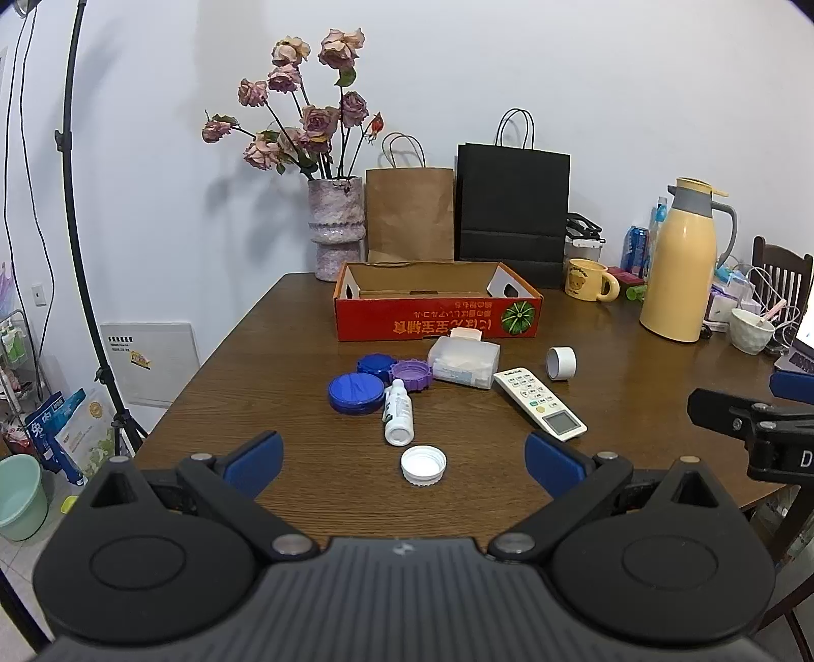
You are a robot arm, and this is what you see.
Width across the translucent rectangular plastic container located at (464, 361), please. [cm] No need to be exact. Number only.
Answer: 9
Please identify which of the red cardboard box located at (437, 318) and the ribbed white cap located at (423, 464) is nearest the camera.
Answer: ribbed white cap
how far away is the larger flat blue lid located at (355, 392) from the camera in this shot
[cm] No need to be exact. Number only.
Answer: 43
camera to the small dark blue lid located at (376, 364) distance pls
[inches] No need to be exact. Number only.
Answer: 19
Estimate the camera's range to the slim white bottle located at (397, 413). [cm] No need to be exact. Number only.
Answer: 38
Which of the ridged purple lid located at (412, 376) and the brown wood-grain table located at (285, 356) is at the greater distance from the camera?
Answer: brown wood-grain table
